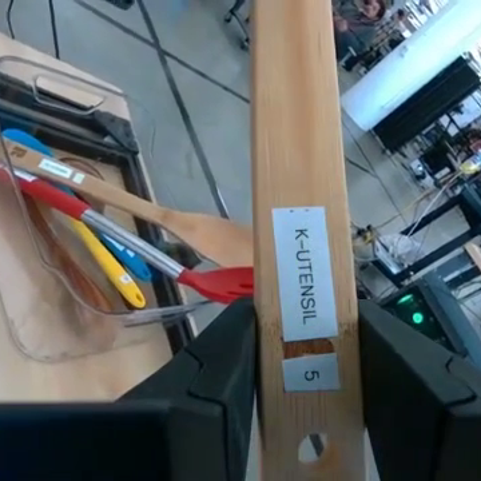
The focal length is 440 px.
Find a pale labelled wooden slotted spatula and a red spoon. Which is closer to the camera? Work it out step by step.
Pale labelled wooden slotted spatula: pixel (309, 405), depth ≈ 8.8 cm
Red spoon: pixel (223, 285), depth ≈ 38.9 cm
Compare the depths: 8.8 < 38.9
Answer: pale labelled wooden slotted spatula
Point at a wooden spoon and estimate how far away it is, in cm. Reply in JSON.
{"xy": [211, 234], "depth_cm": 44.9}
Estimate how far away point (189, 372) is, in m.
0.068
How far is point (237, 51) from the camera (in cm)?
453.1
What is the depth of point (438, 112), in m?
4.696
